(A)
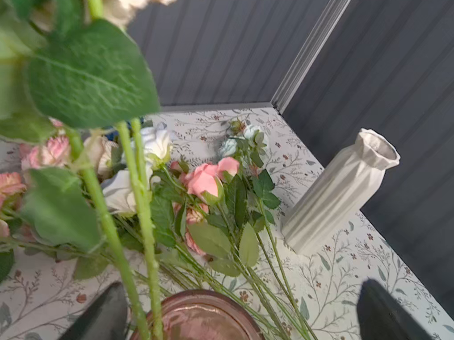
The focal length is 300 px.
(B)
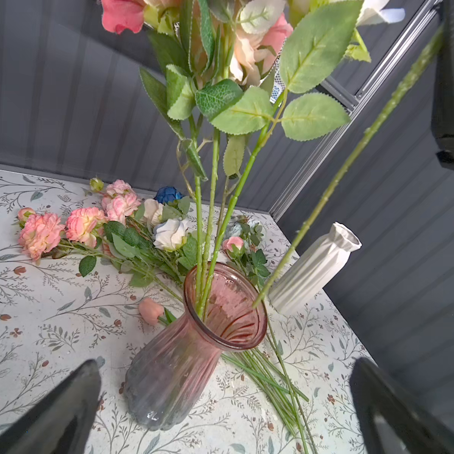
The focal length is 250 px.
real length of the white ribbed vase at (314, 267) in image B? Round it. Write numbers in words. Twenty-five centimetres
